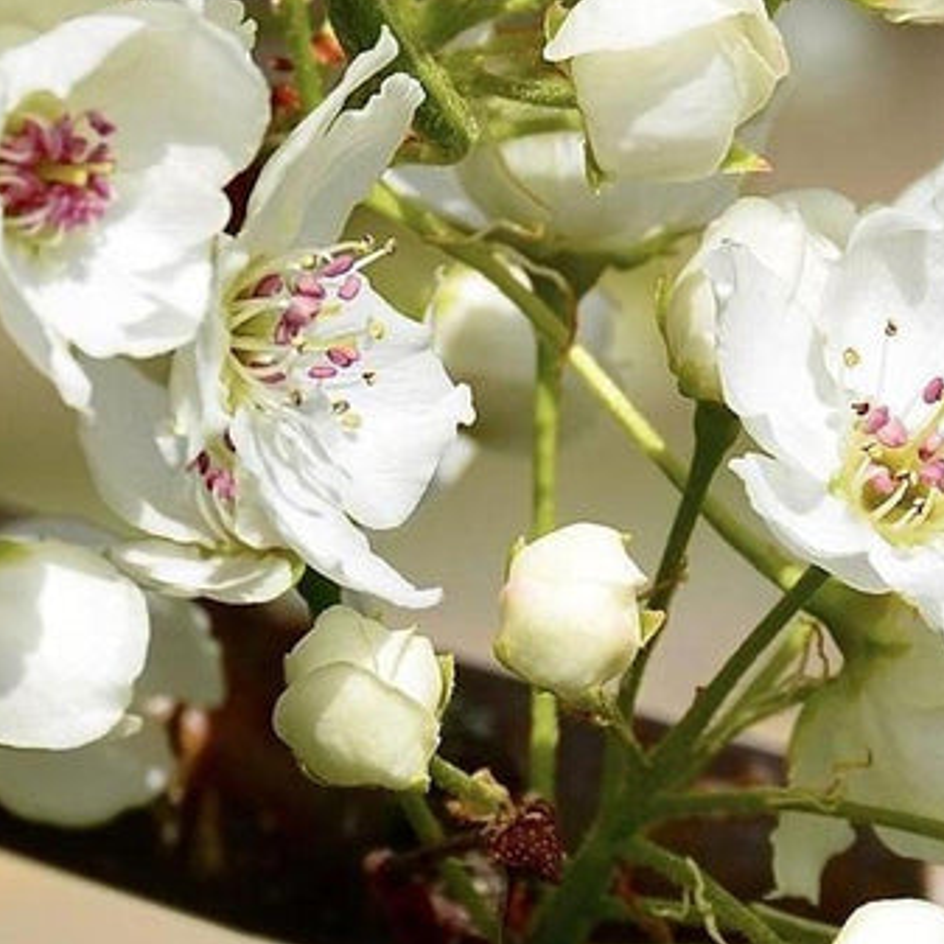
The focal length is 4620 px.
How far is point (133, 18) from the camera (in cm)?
16.6
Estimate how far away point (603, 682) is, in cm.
18.7
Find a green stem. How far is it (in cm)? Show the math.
Pixel: (542, 525)
Endpoints: (542, 340), (542, 794)
Size in pixels = 794 - 340 = 454 px
Real size ≈ 2.0 cm
Distance from the camera = focal length * real size / size in pixels = 4620 * 2.0 / 454 = 20.4 cm
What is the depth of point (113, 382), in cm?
17.7
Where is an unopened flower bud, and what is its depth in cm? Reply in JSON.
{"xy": [670, 63], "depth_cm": 17.9}
